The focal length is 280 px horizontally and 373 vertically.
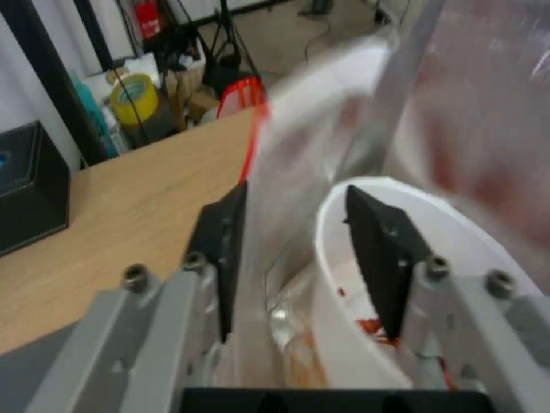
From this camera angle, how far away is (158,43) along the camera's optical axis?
2.009m

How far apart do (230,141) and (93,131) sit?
356 mm

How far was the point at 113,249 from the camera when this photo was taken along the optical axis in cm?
46.4

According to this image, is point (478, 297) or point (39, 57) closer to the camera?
point (478, 297)

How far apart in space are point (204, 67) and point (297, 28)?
1.065m

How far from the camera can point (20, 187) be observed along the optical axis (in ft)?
1.356

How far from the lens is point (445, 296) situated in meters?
0.074

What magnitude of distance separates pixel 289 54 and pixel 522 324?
2463mm

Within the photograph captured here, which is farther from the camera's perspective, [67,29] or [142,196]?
[67,29]

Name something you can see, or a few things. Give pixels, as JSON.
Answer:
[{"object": "white bowl", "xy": [343, 321]}]

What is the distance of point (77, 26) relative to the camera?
994 mm

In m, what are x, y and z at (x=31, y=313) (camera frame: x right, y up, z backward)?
(-0.367, -0.119, -0.414)

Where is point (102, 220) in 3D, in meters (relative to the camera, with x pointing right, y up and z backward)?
(-0.308, -0.017, -0.496)

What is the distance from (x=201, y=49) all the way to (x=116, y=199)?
173.1 cm

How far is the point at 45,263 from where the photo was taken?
1.497 feet

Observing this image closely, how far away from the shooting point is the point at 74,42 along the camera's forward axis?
3.054ft

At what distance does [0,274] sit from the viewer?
450 millimetres

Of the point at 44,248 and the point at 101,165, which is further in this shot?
the point at 101,165
